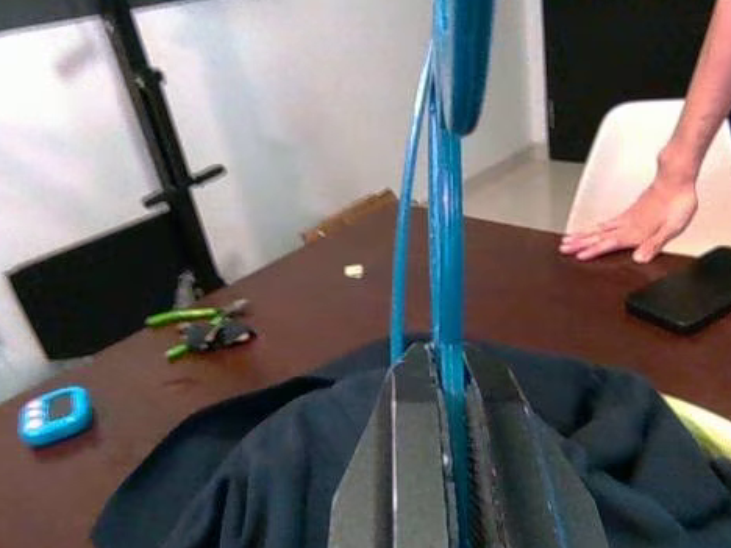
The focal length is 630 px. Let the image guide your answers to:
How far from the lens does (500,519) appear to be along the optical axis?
2.72 inches

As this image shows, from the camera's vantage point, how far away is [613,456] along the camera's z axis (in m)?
0.260

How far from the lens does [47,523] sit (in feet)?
1.664

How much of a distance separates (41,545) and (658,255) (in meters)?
0.656

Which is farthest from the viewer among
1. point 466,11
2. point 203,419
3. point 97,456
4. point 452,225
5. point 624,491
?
point 97,456

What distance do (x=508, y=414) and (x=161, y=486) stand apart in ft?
0.839

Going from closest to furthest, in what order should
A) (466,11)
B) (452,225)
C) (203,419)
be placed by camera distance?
(466,11) < (452,225) < (203,419)

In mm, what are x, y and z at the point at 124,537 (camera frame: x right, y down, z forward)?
(-106, 116, 278)

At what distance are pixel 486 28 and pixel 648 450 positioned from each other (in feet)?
0.837

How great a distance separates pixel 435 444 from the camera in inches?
3.12

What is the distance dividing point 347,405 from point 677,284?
48.6cm

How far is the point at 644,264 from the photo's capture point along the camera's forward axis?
685mm

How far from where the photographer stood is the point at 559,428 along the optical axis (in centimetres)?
28.0

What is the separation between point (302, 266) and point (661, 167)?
47.2 cm

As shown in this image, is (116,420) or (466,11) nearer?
(466,11)

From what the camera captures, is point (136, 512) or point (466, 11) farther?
point (136, 512)

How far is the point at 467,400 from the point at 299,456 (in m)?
0.154

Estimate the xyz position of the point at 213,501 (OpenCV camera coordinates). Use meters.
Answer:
(-0.059, 0.088, 0.244)

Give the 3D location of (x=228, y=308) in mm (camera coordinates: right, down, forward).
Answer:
(-169, 42, 788)

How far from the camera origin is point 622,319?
1.963ft

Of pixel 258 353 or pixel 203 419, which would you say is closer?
pixel 203 419

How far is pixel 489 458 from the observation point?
0.077 meters

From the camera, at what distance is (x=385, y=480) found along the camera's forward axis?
7.7 centimetres
